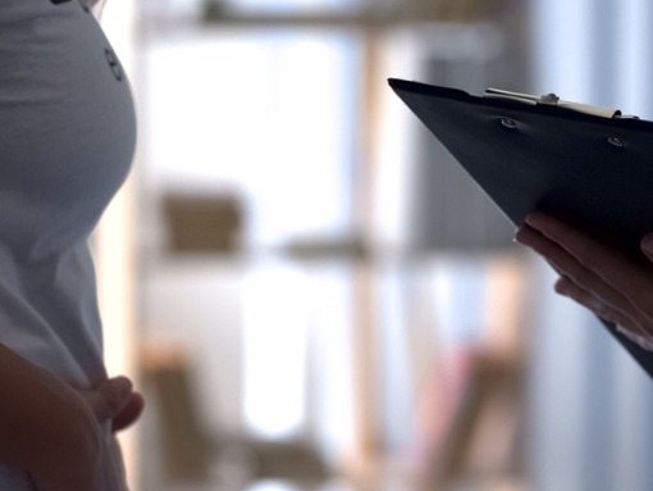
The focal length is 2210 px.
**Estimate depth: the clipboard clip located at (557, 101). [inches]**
46.5 inches

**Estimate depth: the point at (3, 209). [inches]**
49.1 inches

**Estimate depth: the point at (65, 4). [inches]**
49.9 inches

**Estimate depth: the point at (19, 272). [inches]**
50.5 inches

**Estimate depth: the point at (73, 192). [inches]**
50.7 inches

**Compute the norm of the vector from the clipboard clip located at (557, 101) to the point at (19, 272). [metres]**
0.335 metres

